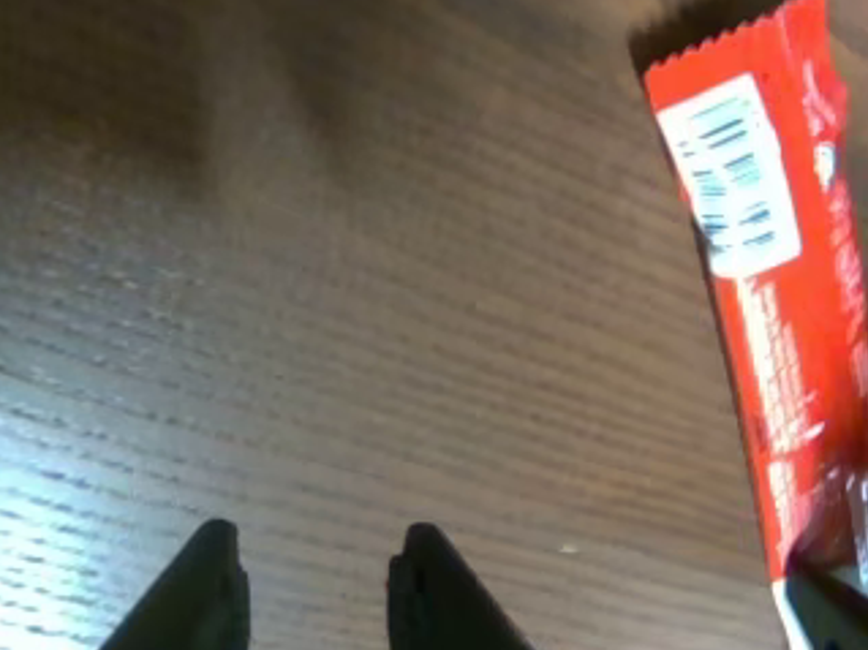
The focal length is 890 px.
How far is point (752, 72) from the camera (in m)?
0.146
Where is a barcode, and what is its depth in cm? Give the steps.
Location: (722, 137)
Edge pixels: (705, 94), (767, 269)
Span in pixels = √((767 - 705)² + (269 - 94)²) = 186 px
True span ≈ 3.4 cm
Distance = focal length · true span / span in pixels = 890 · 3.4 / 186 = 16.3 cm
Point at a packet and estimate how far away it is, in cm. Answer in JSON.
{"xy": [746, 91], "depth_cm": 14.7}
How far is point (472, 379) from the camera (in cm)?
15.6
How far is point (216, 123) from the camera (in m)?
0.131
